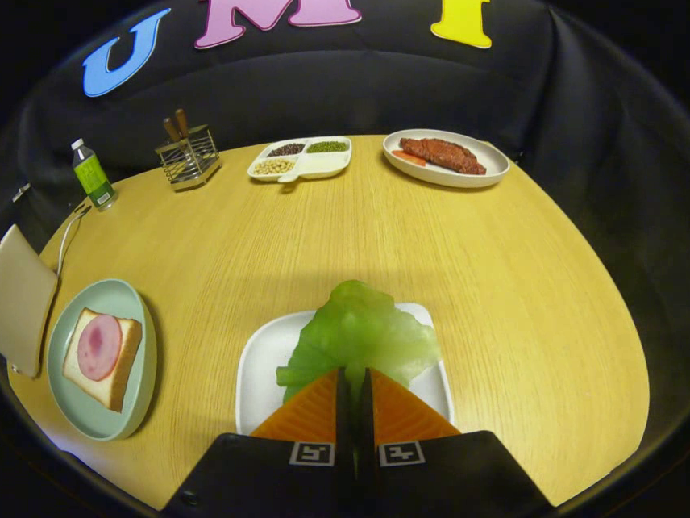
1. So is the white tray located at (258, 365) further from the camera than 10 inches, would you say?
no
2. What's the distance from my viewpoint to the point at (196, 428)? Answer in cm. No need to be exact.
around 13 centimetres
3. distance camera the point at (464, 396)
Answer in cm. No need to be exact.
around 14 centimetres
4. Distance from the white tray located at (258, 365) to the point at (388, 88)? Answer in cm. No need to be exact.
around 60 centimetres
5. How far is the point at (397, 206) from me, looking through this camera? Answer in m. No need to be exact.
around 0.31 metres
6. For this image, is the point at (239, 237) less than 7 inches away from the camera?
no
